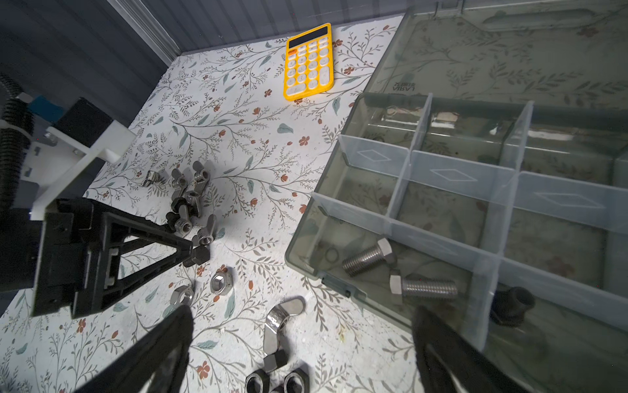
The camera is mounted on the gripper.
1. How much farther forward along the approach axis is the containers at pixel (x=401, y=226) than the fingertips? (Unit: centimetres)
8.3 cm
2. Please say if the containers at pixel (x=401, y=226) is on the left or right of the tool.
right
